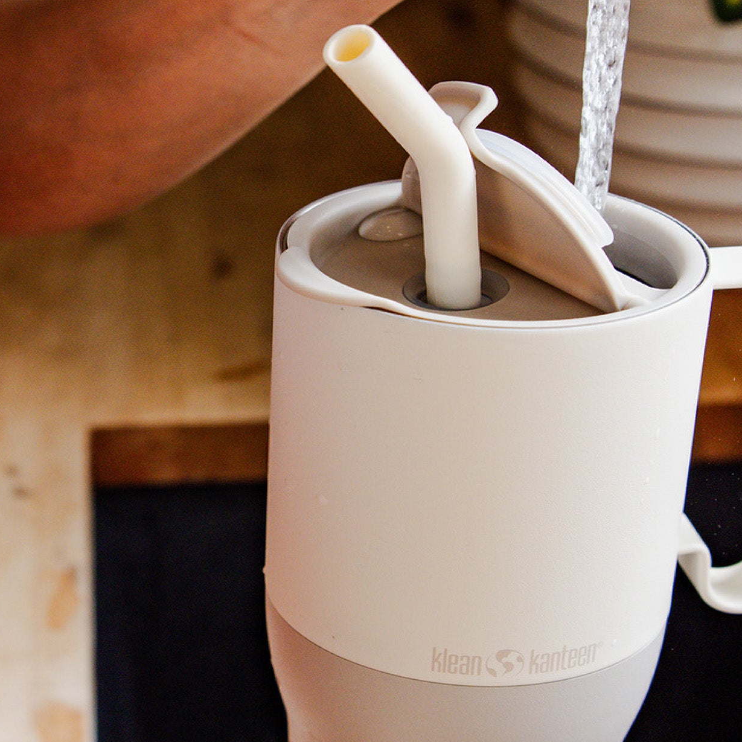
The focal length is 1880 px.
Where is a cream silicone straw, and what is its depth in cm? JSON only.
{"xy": [428, 158], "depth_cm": 40.6}
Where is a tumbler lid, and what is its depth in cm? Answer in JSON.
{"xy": [532, 210], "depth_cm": 41.5}
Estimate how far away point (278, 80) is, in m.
0.583
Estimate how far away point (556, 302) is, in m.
0.422
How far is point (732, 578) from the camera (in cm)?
49.3
